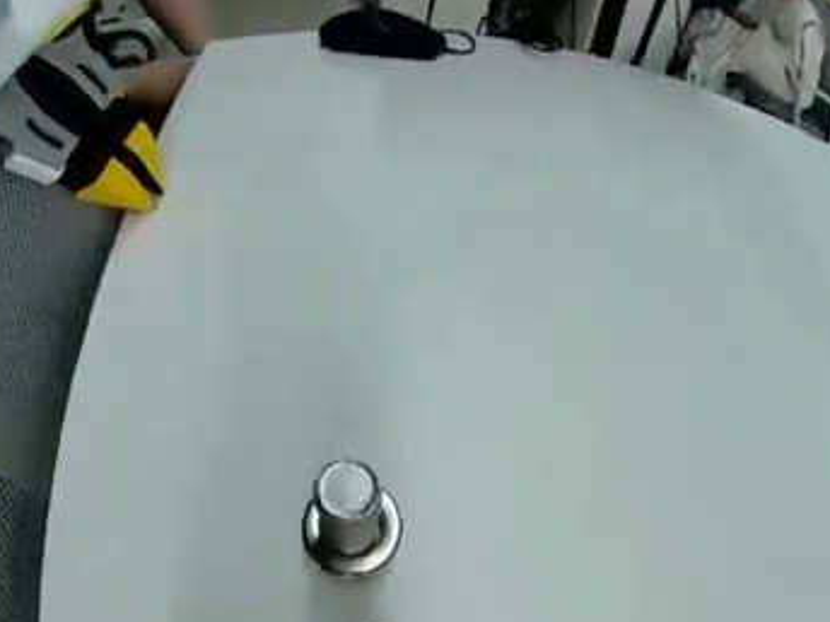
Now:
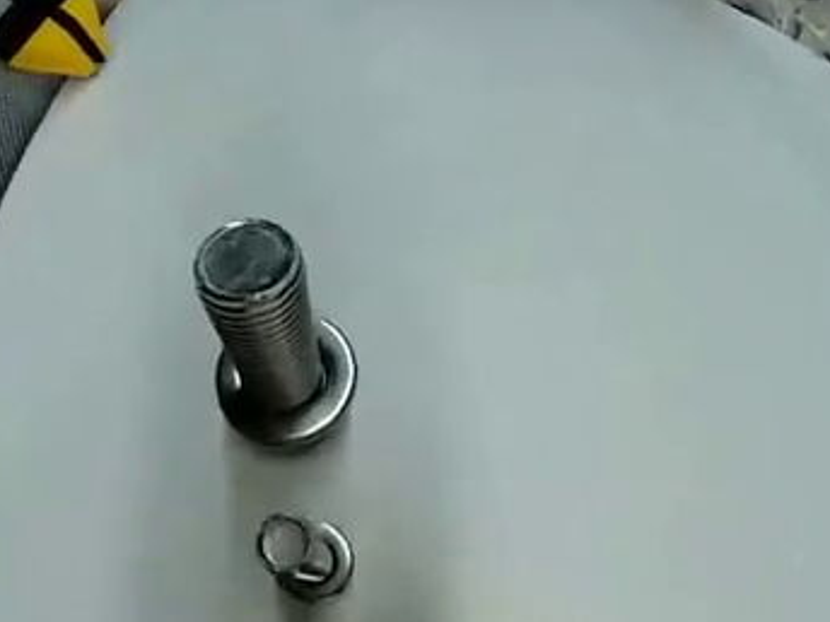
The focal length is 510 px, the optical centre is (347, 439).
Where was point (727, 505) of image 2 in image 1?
[664, 590]
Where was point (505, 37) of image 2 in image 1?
[513, 170]
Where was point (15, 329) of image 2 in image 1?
[116, 447]
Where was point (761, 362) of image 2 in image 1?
[706, 473]
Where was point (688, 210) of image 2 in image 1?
[658, 342]
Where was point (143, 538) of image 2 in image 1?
[237, 618]
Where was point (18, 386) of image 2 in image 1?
[124, 497]
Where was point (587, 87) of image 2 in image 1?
[582, 222]
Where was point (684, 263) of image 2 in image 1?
[647, 394]
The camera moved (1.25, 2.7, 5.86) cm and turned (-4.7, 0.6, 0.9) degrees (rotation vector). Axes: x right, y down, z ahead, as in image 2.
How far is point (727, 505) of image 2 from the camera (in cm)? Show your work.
Match in image 1: (664, 590)
Lens distortion: too large to triangulate
Depth by eye ≈ 13.4 cm
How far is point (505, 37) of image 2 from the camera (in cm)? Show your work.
Match in image 1: (513, 170)
Lens distortion: too large to triangulate
Depth by eye ≈ 20.4 cm
